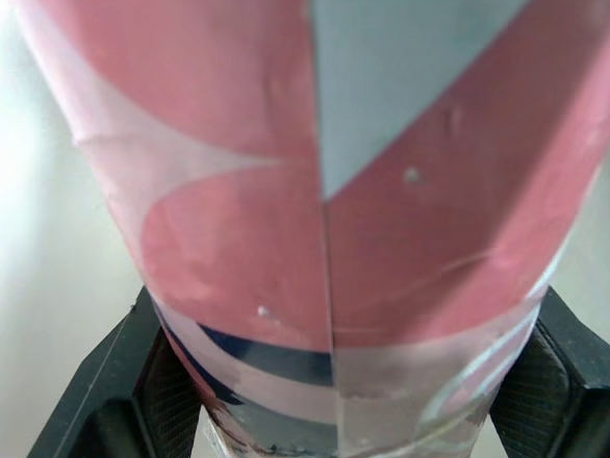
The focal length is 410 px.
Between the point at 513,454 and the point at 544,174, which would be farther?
the point at 513,454

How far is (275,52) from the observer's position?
0.039 metres

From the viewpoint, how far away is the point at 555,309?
2.69 inches

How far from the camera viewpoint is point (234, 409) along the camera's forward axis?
0.205 ft

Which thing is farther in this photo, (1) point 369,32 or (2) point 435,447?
(2) point 435,447

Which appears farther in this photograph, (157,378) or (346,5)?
(157,378)

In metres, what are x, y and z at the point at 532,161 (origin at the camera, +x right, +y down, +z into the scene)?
(0.027, -0.008, 0.048)

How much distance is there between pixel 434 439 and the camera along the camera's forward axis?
0.064m

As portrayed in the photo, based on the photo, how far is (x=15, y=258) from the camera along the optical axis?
0.135 m

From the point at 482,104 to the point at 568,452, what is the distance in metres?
0.055

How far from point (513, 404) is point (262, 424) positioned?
4.3 cm

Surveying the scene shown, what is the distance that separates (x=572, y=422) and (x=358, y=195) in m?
0.049

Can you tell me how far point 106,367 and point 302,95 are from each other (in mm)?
51

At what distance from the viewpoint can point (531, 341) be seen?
2.54 inches

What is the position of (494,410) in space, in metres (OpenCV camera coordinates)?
(0.035, 0.034, 0.074)

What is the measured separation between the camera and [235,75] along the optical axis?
0.041 metres

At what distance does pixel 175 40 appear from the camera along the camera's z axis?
0.134 feet
